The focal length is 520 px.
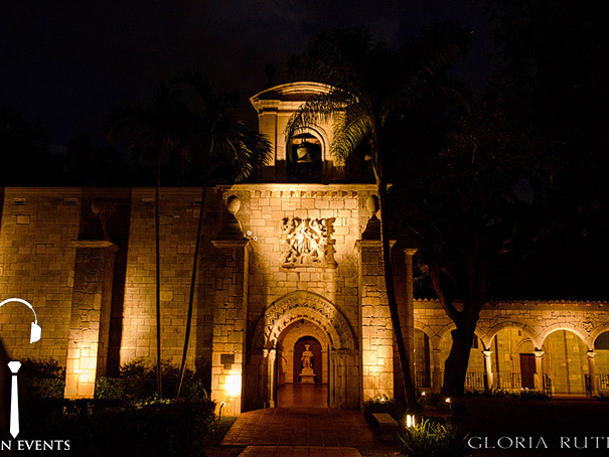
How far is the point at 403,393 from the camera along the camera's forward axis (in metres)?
15.3

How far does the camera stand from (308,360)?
24.2 meters

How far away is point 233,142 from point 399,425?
8.16 meters

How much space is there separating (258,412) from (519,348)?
1540cm

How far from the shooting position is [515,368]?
24.8 m

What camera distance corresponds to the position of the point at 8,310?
16.1 metres

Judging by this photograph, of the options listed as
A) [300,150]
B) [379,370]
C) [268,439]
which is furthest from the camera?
[300,150]

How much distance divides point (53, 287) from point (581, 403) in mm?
18860

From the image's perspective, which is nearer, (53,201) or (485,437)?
(485,437)

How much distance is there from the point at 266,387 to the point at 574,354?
52.6 ft

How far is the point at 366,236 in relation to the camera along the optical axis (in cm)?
1515

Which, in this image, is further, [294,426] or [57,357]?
[57,357]

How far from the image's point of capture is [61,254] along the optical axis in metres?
16.6

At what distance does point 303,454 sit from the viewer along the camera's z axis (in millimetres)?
10386

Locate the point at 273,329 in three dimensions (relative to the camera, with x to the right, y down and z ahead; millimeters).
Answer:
(-931, 3010, 15567)

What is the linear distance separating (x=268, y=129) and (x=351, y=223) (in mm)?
4048

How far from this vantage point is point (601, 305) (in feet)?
70.2

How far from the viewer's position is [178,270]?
16.5 m

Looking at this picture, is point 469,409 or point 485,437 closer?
point 485,437

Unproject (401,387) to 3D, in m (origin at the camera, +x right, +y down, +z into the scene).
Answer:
(2.85, 4.68, 15.53)

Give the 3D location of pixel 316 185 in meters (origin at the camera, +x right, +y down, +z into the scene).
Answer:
(0.37, -1.31, 16.06)

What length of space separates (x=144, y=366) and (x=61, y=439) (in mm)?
8828

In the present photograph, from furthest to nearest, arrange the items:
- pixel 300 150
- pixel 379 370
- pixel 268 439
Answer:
pixel 300 150, pixel 379 370, pixel 268 439
